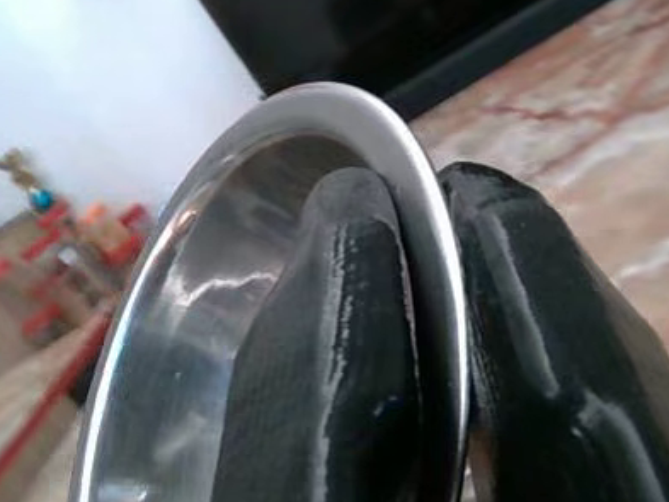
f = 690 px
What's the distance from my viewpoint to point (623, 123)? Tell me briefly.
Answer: Point (623, 123) appears at a camera distance of 46.1 centimeters.
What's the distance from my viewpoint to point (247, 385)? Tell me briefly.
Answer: Point (247, 385) appears at a camera distance of 6.6 centimeters.
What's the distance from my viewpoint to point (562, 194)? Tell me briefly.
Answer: Point (562, 194) appears at a camera distance of 42.9 centimeters.
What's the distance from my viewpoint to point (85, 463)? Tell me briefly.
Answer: Point (85, 463) appears at a camera distance of 16.4 centimeters.
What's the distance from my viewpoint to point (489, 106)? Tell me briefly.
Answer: Point (489, 106) appears at a camera distance of 69.1 centimeters.
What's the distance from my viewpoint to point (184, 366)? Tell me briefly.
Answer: Point (184, 366) appears at a camera distance of 17.4 centimeters.
